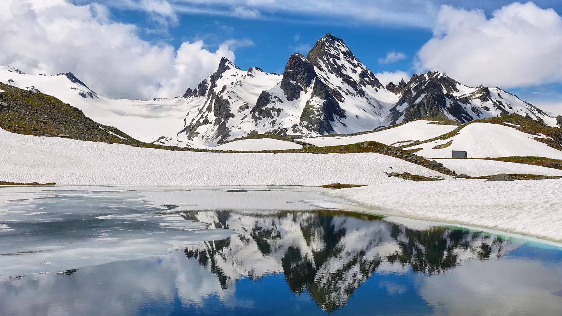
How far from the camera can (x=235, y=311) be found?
11.2 metres

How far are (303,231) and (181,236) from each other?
6635 millimetres

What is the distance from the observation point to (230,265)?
629 inches

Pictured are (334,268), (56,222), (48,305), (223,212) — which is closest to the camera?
(48,305)

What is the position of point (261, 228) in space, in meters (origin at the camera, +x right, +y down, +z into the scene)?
(-1.16, 4.14, 24.60)

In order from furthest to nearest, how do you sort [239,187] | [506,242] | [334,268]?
[239,187]
[506,242]
[334,268]

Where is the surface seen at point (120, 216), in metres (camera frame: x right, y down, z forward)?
(-10.69, 3.91, 27.82)

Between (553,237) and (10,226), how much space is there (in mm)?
28287

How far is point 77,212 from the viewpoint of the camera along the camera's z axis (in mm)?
29469

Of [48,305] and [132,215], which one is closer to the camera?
[48,305]

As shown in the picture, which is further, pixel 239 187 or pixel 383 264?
pixel 239 187

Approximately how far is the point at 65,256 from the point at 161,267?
170 inches

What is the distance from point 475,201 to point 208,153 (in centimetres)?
5628

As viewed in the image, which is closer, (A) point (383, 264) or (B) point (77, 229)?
(A) point (383, 264)

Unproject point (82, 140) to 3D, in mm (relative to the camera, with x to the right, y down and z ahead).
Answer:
(-36334, -3169, 76473)

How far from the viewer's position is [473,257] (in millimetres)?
17228

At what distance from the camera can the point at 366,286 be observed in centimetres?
1336

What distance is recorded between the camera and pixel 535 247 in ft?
62.0

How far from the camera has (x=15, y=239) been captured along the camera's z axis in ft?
63.8

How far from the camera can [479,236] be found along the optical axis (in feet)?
72.1

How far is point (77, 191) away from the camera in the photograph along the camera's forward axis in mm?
46775

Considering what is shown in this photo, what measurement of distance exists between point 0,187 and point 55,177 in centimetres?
829

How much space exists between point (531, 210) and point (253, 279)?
755 inches
